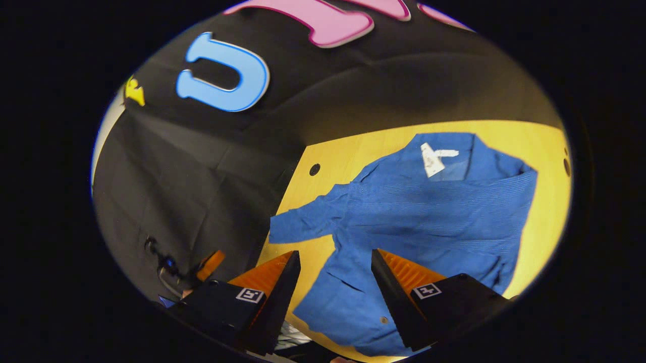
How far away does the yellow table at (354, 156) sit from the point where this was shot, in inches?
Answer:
18.6 inches.
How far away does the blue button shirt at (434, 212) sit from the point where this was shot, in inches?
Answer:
9.8 inches.
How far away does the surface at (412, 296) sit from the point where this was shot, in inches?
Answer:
2.4 inches.
